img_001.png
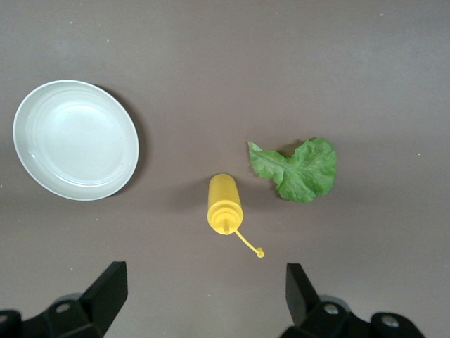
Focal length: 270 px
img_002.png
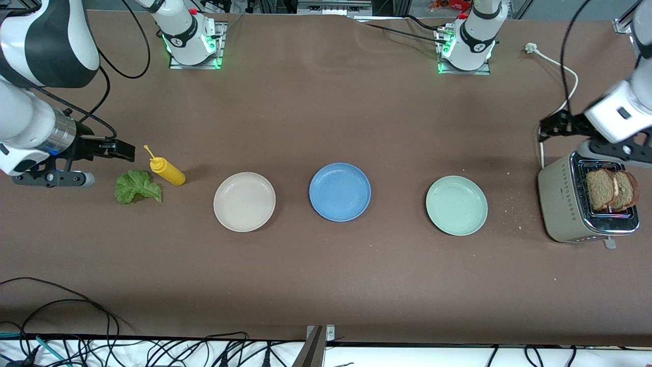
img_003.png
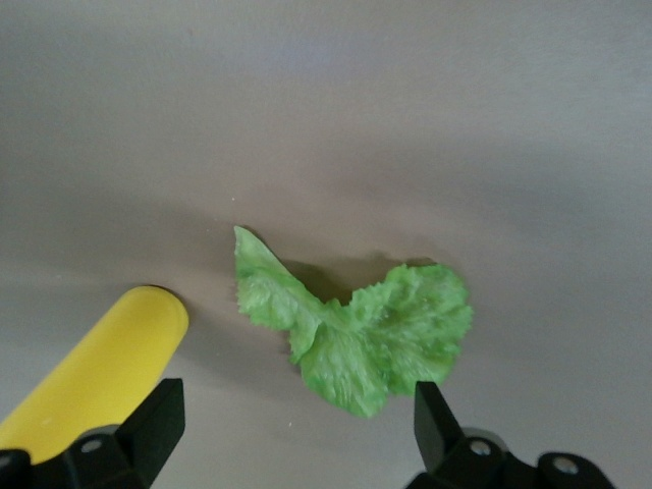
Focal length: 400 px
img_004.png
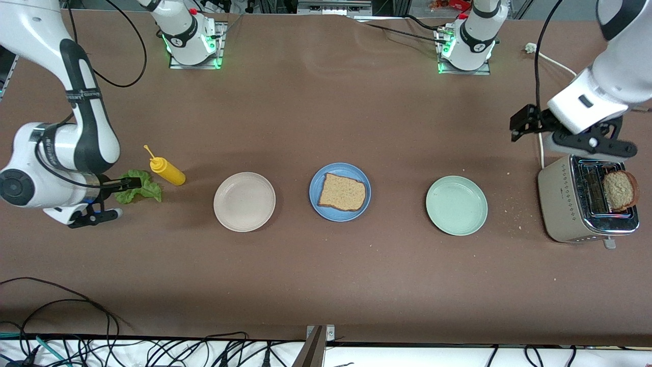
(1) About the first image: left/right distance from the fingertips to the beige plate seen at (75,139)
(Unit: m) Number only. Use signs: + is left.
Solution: +0.241
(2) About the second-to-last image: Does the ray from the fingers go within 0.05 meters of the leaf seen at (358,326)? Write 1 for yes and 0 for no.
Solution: 1
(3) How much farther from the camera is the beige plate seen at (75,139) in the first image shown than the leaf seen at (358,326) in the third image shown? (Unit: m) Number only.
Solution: 0.219
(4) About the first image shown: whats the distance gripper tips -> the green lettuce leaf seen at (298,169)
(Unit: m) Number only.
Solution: 0.349
